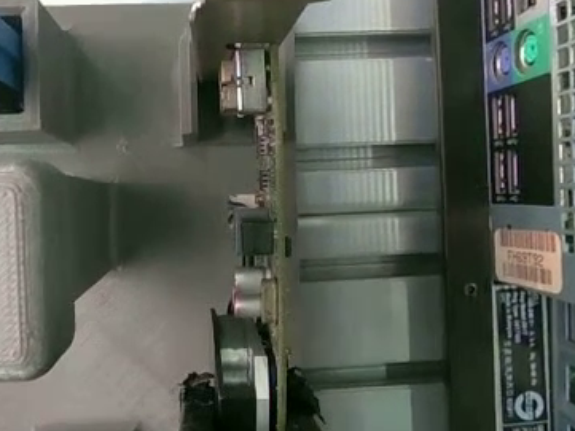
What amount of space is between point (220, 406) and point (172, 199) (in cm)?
10.0

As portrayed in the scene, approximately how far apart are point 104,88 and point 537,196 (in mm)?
144

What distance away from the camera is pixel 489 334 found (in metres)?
0.223

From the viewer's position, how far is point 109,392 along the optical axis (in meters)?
0.217

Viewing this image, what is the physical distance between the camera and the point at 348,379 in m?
0.235

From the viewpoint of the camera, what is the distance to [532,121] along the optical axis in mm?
192

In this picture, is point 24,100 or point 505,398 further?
point 505,398

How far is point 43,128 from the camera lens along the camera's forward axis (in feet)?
0.580

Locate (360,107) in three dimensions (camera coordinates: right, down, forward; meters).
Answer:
(0.026, -0.039, 0.232)

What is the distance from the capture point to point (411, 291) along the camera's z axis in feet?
0.776

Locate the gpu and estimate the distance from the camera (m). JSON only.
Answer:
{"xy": [268, 240], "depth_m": 0.143}

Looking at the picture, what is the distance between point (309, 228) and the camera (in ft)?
0.758

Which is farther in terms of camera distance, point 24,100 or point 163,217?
point 163,217

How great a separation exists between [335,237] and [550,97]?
0.085 meters

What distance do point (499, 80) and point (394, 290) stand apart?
81 mm

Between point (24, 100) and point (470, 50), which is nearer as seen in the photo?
point (24, 100)

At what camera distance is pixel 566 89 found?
6.96 inches

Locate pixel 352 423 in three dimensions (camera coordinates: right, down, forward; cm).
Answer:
(2.4, 7.7, 23.4)
